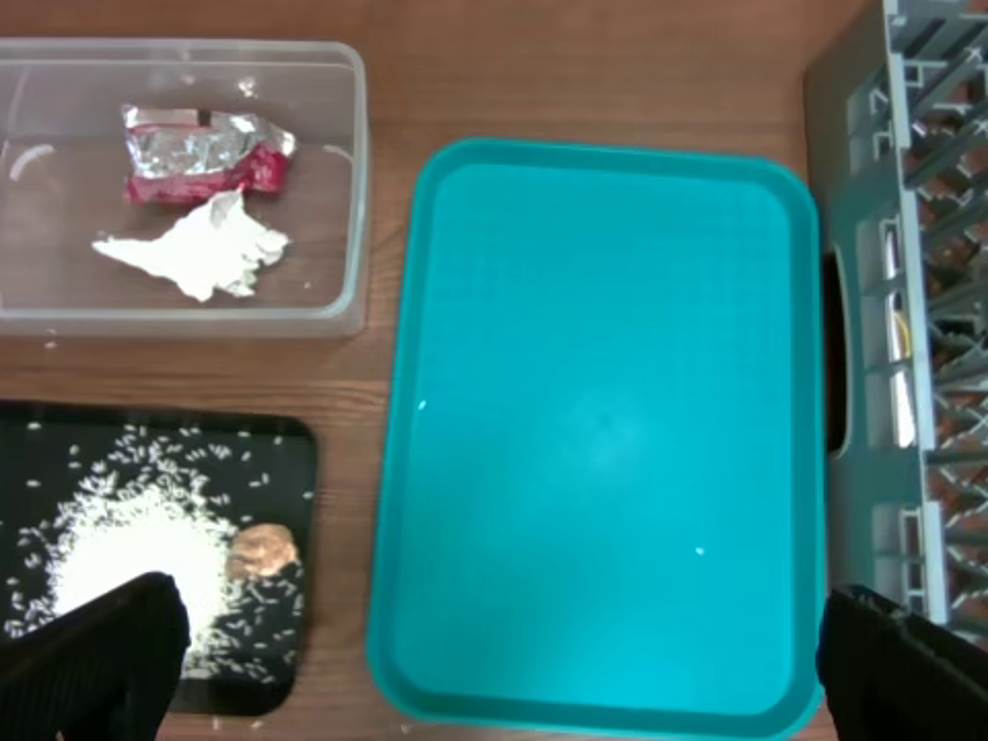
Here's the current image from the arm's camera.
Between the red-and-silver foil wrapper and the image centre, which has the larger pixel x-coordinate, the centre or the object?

The centre

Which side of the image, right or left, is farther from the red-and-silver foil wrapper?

Right

